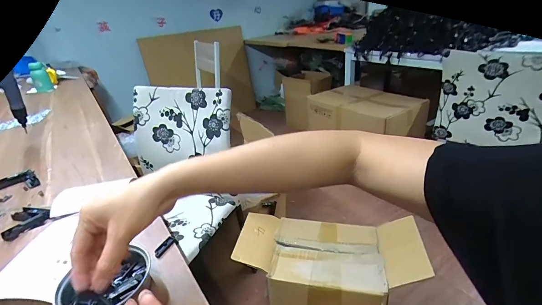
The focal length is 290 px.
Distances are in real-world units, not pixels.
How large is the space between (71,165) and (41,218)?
0.24 meters

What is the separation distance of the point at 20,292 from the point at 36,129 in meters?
0.77

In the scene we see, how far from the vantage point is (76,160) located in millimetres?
714

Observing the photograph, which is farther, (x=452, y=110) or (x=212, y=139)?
(x=452, y=110)

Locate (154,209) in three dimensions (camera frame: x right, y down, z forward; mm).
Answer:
(-113, 56, 287)

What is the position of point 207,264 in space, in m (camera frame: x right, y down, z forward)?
(-0.261, 0.460, 1.210)

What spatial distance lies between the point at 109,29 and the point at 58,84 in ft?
3.49

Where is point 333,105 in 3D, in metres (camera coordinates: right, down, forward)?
(0.385, -0.289, 1.821)

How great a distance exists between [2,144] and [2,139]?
50mm

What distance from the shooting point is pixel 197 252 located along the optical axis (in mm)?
847

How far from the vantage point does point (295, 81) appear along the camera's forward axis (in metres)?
2.44

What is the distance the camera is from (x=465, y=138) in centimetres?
126.9

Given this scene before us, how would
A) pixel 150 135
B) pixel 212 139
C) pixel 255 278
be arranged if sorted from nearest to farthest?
pixel 212 139
pixel 150 135
pixel 255 278

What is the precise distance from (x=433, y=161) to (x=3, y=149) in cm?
100.8

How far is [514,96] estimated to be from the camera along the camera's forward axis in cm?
106.7

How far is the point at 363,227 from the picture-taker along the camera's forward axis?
0.98 m

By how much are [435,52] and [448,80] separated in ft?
1.24

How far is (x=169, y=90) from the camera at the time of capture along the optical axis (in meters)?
1.03

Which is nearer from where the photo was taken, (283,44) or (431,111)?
(431,111)

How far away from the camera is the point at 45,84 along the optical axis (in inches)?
58.39

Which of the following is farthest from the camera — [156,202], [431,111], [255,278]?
[431,111]

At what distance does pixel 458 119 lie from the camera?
1267 millimetres

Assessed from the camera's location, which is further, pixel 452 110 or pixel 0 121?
pixel 452 110
